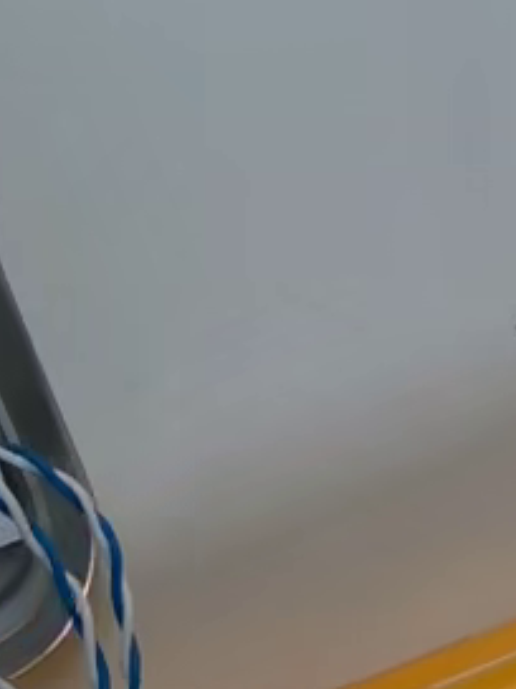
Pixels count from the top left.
What's the camera's distance to the spot at column 36, row 573?
Answer:
Approximately 24.5 cm.
How far into the scene is the spot at column 44, row 444, counting from the camera?
Answer:
Approximately 23.6 cm.
Along the viewing direction, how far away is the spot at column 352, row 662?
Answer:
Approximately 28.3 cm.
How far off is the spot at column 241, row 350 from whoever took this picture?
Answer:
Approximately 27.6 cm.
Measure how far the spot at column 36, row 573 and the spot at column 340, row 464 are from each other.
Answer:
Approximately 8.9 cm.
please estimate depth for the spot at column 403, row 588
Answer:
Approximately 28.5 cm.
Given 40 cm, is the spot at column 340, row 464 nearer the camera than that? Return a boolean.
Answer:
True
